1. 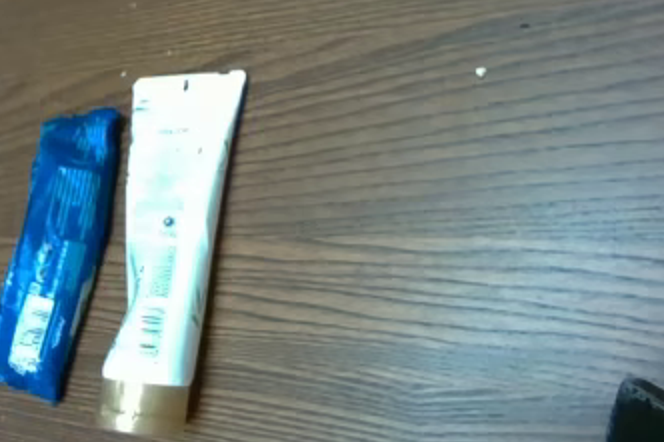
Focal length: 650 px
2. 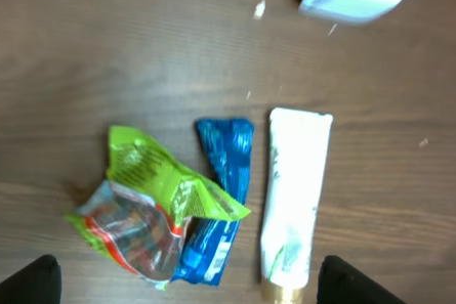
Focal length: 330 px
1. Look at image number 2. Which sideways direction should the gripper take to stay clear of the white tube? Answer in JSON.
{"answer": "left"}
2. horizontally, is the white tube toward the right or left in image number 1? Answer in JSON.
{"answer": "left"}
